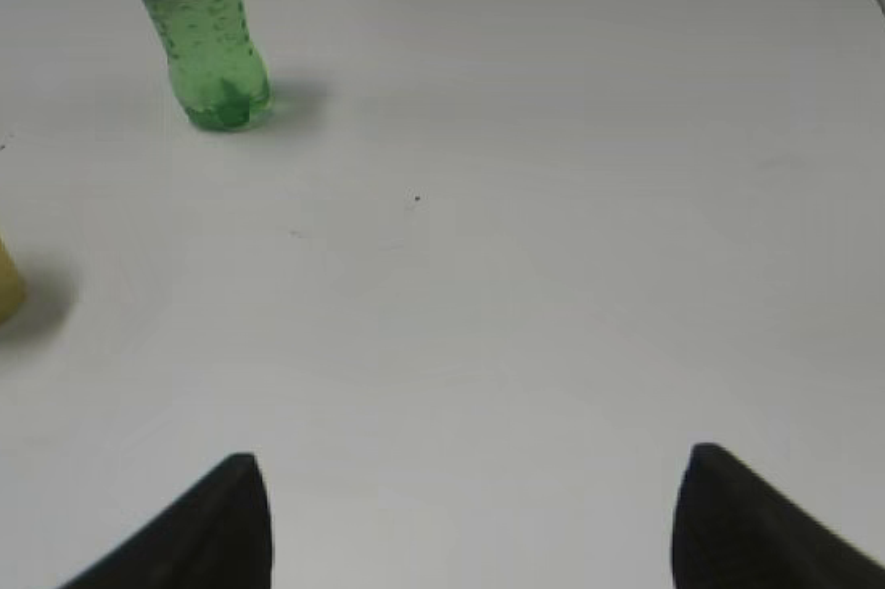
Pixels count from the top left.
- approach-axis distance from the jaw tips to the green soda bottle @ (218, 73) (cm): 41.1
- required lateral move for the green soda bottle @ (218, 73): left
